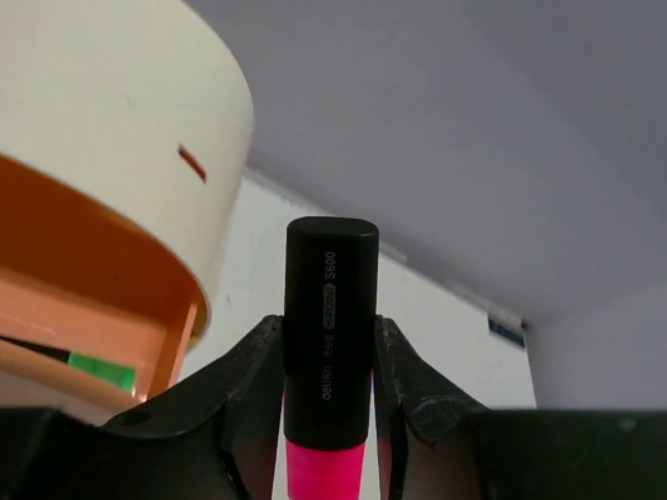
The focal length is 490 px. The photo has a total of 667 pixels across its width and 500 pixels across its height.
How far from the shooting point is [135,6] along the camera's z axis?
0.276 meters

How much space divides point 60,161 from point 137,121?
4.9cm

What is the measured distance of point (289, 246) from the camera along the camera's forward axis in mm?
131

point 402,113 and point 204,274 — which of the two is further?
point 402,113

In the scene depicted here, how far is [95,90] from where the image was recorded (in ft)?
0.766

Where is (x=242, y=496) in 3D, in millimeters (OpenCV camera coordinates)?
(-15, 39, 77)

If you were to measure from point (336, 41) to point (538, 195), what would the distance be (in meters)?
0.345

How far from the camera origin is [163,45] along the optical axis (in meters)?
0.278

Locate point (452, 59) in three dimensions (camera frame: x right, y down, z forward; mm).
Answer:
(124, -197, 514)

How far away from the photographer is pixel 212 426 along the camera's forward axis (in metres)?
0.067

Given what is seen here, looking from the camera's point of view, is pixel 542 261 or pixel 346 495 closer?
pixel 346 495

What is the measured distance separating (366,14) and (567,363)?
0.698 m

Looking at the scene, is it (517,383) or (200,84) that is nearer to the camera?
(200,84)

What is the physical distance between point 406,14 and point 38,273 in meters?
0.398

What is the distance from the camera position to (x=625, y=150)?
1.935ft

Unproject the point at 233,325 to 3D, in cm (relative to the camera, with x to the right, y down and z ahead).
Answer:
(-10.5, 8.0, 51.9)

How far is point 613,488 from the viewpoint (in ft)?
0.096

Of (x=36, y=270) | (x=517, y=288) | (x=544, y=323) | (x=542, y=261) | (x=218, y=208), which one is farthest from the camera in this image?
(x=544, y=323)

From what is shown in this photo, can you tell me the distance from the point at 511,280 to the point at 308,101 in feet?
1.555

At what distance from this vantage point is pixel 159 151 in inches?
9.72

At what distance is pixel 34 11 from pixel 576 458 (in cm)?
28.7

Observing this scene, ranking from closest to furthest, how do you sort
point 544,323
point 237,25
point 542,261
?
point 237,25
point 542,261
point 544,323

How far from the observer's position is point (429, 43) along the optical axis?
1.645 feet
